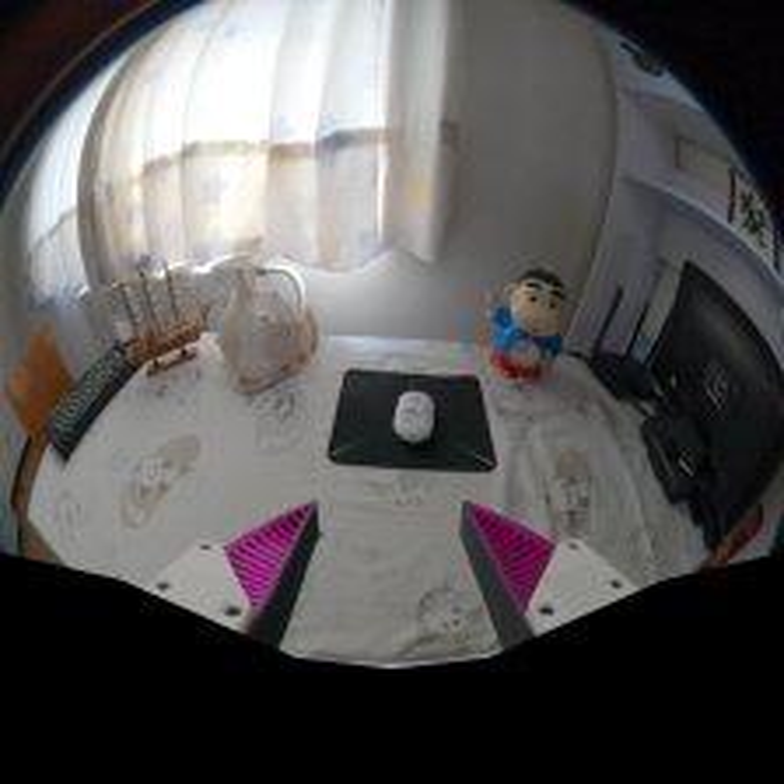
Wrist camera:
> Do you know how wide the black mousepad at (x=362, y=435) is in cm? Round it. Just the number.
24
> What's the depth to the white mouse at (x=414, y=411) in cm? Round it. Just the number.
46
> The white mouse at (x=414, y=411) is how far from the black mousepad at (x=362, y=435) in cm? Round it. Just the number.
9
